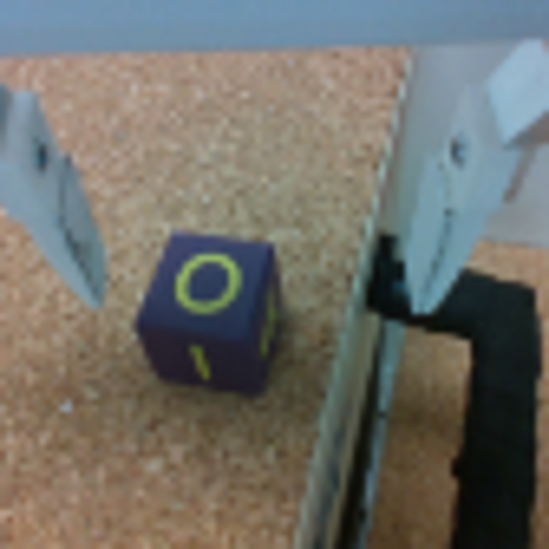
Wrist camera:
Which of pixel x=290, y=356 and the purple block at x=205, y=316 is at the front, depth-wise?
the purple block at x=205, y=316

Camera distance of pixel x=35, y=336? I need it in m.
0.236 m

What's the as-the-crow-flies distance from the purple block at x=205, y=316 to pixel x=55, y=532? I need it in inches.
2.9 in

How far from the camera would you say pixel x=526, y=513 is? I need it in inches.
10.1 in

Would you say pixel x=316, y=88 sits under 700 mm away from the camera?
yes

